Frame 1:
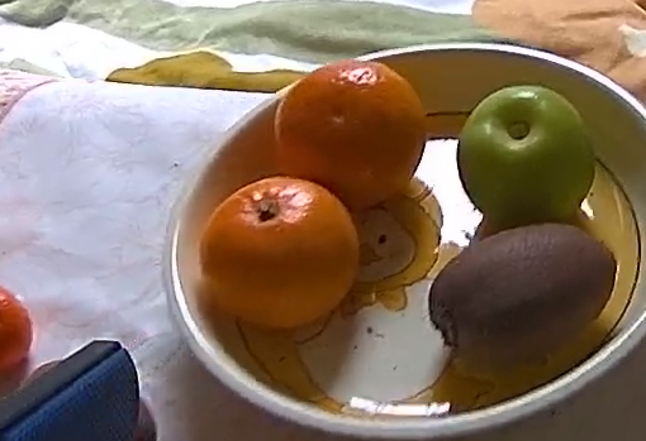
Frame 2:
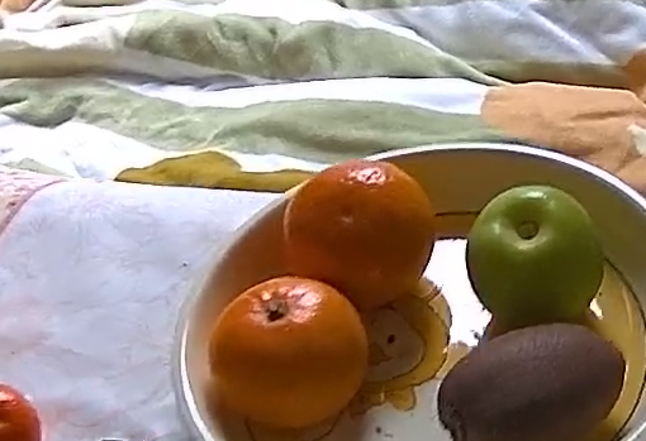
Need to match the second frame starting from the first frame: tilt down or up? Up.
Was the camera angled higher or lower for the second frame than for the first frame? Higher.
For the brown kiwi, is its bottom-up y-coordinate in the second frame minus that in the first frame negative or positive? Negative.
